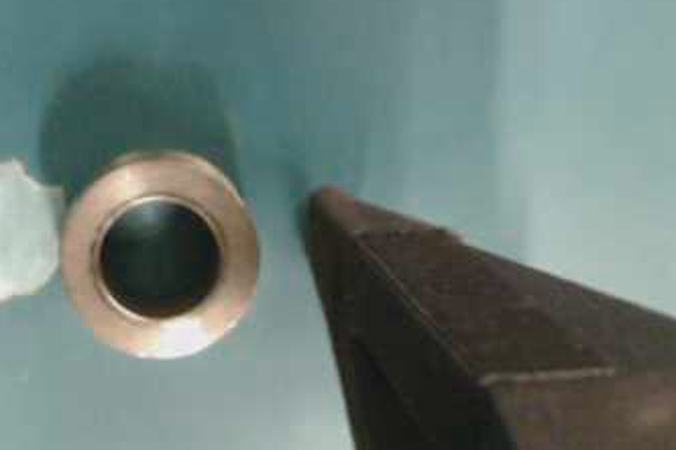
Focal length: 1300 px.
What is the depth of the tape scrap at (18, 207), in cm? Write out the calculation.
Physical span ≈ 1.8 cm
Opposite edges: (18, 159), (18, 296)
Span in pixels = 296 − 159 = 137 px
Depth = focal length × physical span / span in pixels = 1300 × 1.8 / 137 = 17.1 cm
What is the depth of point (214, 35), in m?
0.165
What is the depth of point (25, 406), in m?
0.174
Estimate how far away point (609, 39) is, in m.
0.166
